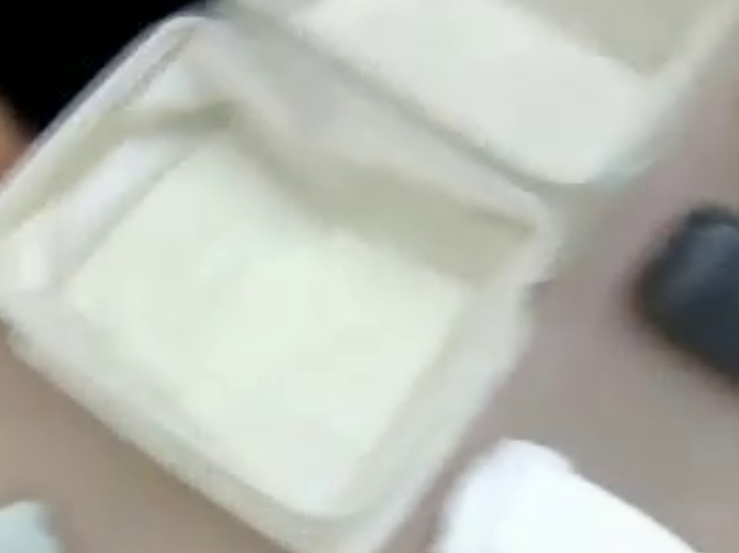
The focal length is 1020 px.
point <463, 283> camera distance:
66 cm
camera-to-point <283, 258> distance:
68 cm
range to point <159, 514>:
62 cm
